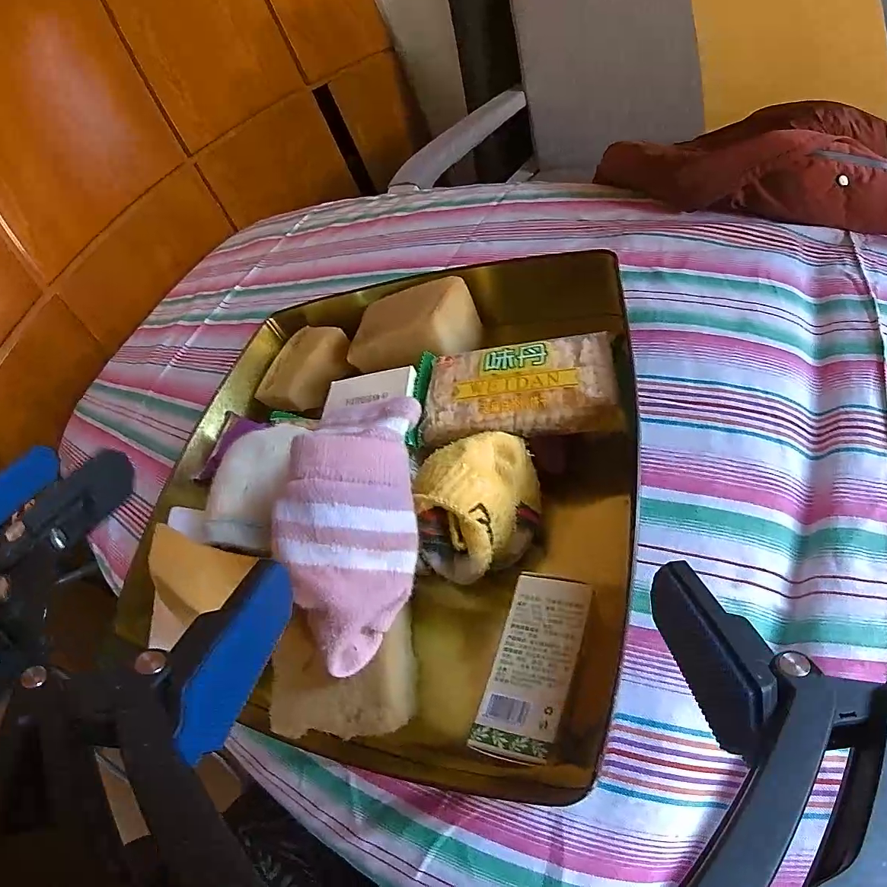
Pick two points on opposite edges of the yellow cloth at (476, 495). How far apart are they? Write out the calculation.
Actual span ≈ 5.9 cm
Opposite edges: (473, 435), (482, 576)
Span in the image = √((482 − 473)² + (576 − 435)²) = 141 px
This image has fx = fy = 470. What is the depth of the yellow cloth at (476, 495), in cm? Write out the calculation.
Distance = focal length × actual span ÷ span in the image = 470 × 5.9 ÷ 141 = 19.7 cm
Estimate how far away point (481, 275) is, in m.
0.290
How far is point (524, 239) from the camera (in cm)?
38.3
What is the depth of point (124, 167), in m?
0.589
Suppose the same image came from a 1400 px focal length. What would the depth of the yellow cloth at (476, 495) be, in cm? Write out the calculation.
Distance = focal length × actual span ÷ span in the image = 1400 × 5.9 ÷ 141 = 58.6 cm
